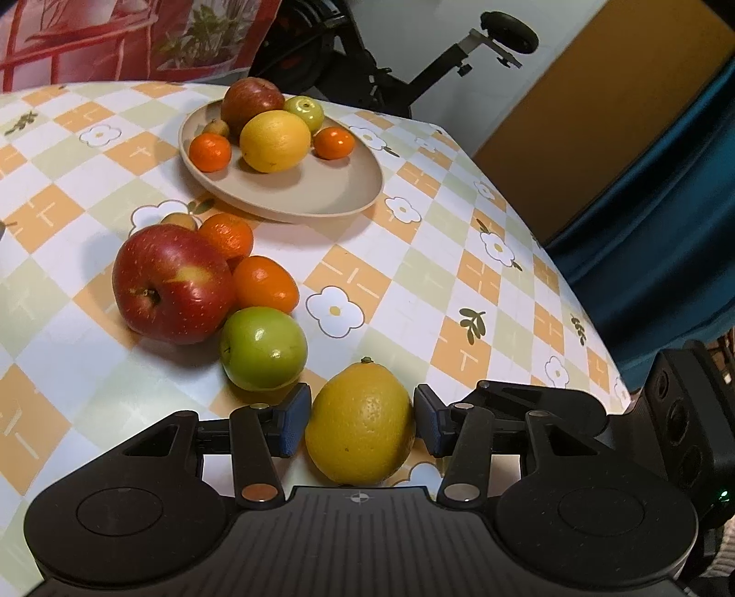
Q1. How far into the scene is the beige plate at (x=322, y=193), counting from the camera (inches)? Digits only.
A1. 11.8

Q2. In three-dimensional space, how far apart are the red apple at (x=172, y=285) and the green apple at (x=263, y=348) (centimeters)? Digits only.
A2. 5.3

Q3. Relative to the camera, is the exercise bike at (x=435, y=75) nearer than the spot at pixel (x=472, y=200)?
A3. no

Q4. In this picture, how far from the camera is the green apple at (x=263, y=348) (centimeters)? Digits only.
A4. 15.9

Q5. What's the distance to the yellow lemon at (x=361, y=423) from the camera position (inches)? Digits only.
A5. 5.6

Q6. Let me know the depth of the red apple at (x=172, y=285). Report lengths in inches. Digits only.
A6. 5.6

